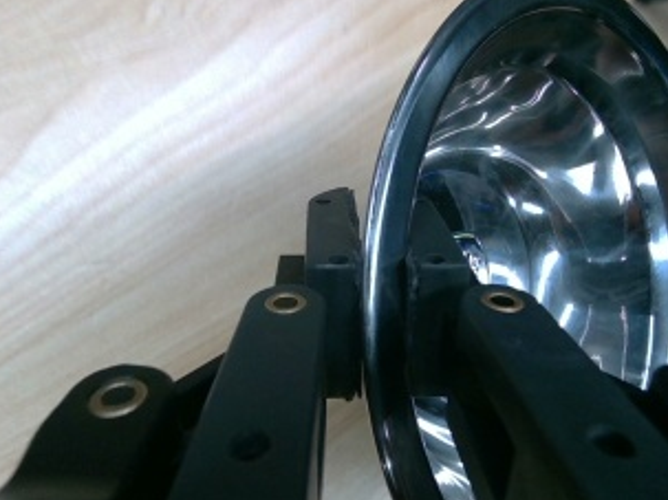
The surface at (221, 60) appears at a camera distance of 22 centimeters.
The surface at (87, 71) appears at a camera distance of 20 centimeters.
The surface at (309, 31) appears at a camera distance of 23 centimeters.
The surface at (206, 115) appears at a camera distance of 21 centimeters.
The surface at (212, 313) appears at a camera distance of 19 centimeters.
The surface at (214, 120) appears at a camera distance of 21 centimeters.
